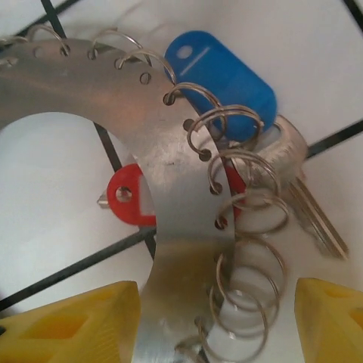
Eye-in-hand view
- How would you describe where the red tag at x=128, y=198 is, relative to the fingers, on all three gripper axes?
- Left: 0.032 m, up: 0.020 m, forward: 0.027 m
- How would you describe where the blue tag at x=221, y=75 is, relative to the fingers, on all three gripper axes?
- Right: 0.002 m, up: 0.060 m, forward: 0.043 m
